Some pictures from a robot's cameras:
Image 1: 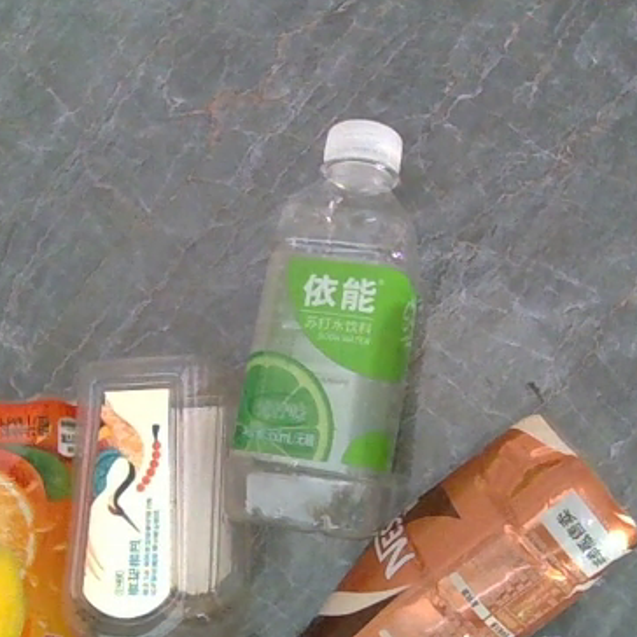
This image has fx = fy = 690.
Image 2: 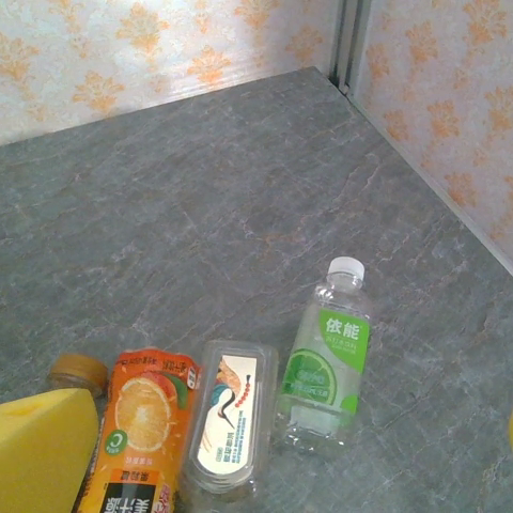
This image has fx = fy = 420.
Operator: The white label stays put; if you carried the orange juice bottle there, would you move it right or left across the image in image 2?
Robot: right
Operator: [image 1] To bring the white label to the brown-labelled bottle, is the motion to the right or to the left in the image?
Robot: right
